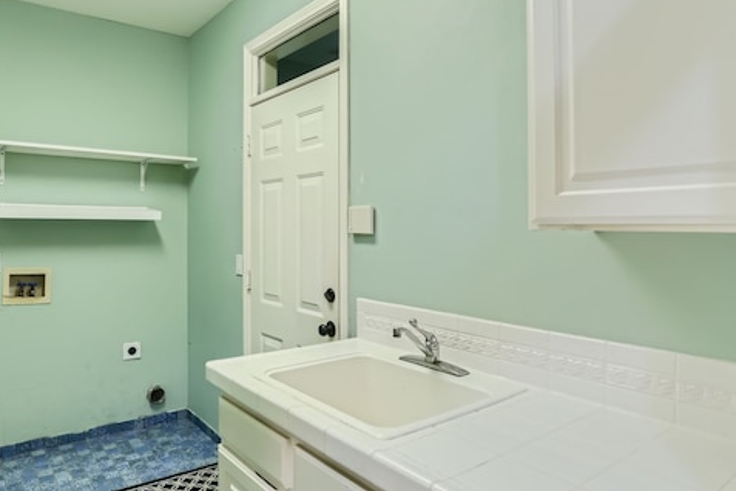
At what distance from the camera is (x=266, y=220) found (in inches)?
104

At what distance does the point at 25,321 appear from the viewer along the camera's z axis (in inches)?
112

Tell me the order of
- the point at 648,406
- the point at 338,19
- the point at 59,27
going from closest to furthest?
the point at 648,406 < the point at 338,19 < the point at 59,27

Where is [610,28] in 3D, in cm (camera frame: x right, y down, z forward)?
(47, -42, 100)

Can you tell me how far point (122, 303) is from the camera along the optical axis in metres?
3.20

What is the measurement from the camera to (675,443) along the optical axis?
3.64 feet

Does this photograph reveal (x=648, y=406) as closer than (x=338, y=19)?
Yes

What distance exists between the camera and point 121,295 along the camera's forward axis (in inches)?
126

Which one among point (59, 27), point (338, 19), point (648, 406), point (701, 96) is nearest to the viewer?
point (701, 96)

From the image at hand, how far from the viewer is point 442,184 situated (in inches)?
68.2

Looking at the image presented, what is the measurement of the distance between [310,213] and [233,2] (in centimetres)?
155

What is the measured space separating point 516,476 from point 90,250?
3001 millimetres

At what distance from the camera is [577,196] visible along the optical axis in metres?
1.06

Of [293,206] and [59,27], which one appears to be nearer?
[293,206]

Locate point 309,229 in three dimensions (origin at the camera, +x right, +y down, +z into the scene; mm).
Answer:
(-284, -78, 2339)

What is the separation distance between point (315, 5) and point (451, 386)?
1776 mm

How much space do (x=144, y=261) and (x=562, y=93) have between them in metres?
2.98

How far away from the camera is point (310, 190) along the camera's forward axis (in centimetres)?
232

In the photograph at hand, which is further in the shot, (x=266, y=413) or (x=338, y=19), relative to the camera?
(x=338, y=19)

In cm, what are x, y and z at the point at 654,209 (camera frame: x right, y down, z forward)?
(51, -7, 94)

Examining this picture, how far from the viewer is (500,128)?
1.55 m

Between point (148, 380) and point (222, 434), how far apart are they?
206 centimetres

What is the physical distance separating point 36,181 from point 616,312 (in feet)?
10.2
